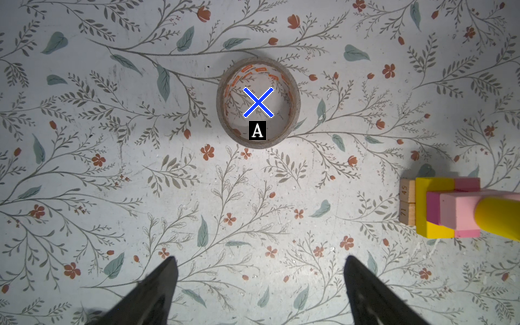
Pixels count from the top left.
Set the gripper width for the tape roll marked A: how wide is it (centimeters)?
8.9
